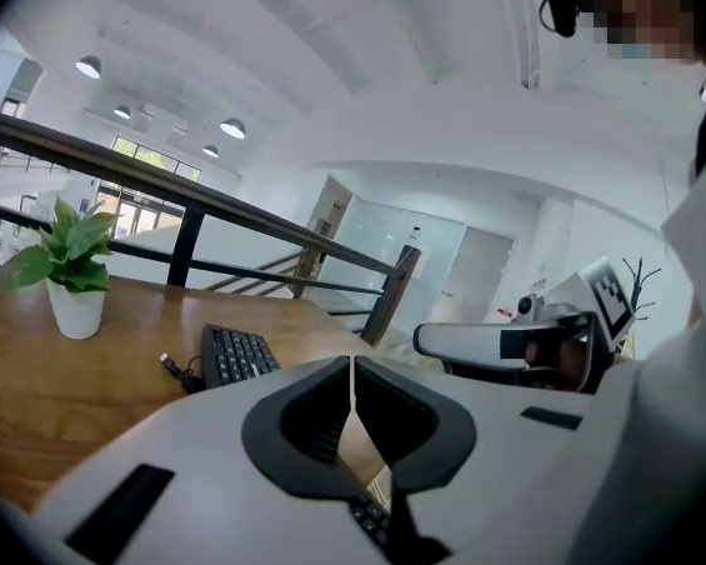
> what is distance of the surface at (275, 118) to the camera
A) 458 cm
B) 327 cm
B) 327 cm
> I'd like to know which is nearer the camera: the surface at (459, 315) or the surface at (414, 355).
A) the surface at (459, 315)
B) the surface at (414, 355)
B) the surface at (414, 355)
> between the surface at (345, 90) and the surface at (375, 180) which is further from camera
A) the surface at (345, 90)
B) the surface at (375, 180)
B) the surface at (375, 180)
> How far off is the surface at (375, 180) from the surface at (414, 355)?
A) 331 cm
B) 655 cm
A) 331 cm
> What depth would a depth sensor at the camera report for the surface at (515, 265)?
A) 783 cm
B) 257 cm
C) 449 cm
B) 257 cm
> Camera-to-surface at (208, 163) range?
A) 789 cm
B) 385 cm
B) 385 cm
